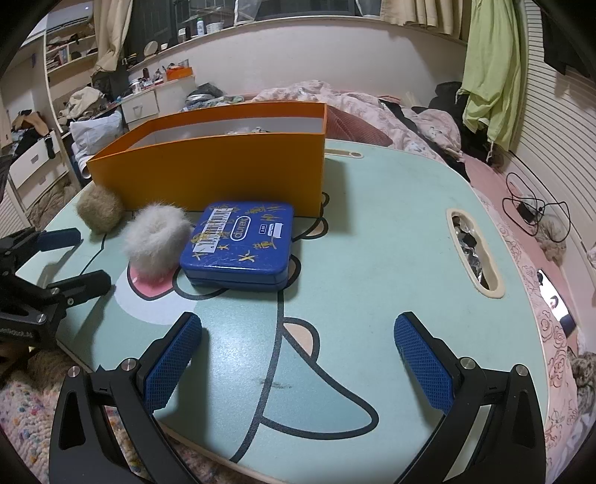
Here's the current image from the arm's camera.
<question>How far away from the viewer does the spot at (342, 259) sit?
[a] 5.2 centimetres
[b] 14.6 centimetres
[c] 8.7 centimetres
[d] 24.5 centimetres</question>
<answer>[b] 14.6 centimetres</answer>
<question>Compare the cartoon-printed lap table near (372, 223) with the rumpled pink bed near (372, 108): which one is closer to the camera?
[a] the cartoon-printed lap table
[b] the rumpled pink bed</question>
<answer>[a] the cartoon-printed lap table</answer>
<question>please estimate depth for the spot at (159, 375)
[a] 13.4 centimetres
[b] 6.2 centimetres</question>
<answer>[b] 6.2 centimetres</answer>
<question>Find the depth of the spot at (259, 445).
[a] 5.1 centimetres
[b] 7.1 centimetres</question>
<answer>[b] 7.1 centimetres</answer>
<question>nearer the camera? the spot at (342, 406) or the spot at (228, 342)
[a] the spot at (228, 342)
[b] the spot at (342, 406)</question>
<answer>[b] the spot at (342, 406)</answer>
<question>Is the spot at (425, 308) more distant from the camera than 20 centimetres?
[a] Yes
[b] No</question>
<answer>[b] No</answer>
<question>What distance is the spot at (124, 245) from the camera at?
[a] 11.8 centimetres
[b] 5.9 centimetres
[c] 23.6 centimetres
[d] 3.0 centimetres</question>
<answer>[a] 11.8 centimetres</answer>
